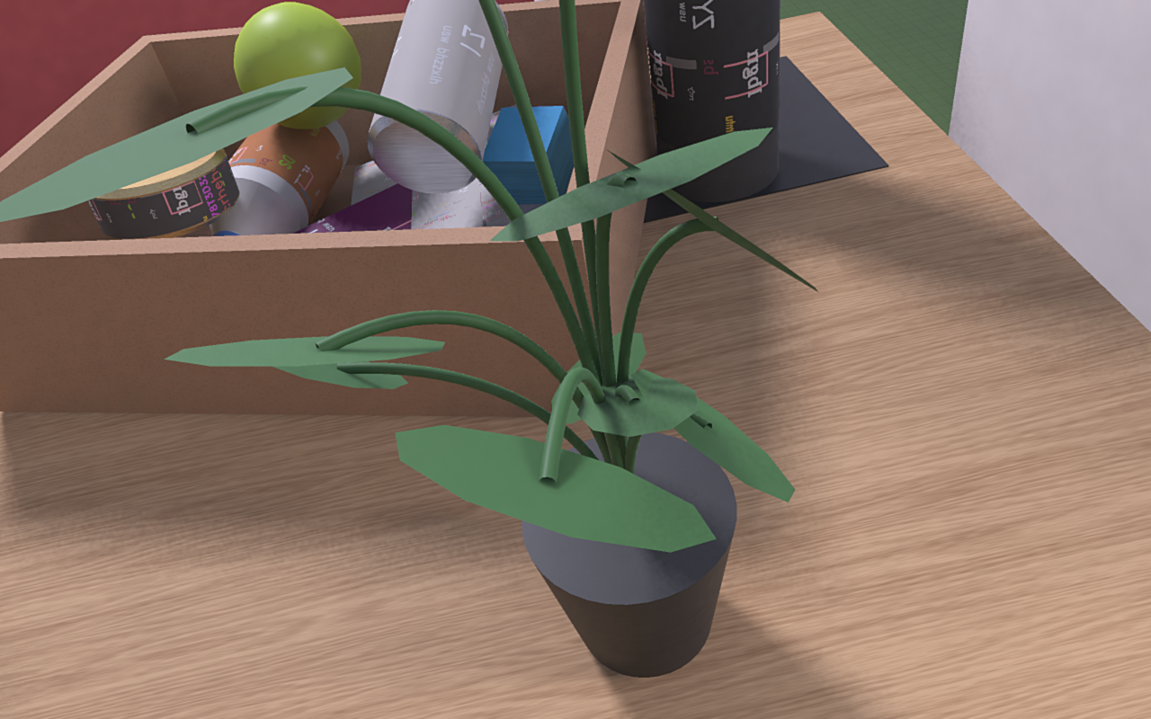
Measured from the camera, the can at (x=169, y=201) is 21 inches away.
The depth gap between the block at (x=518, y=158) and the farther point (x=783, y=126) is 7 inches.
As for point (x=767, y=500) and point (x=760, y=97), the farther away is point (x=760, y=97).
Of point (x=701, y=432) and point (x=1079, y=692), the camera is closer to point (x=701, y=432).
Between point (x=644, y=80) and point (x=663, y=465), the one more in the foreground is point (x=663, y=465).
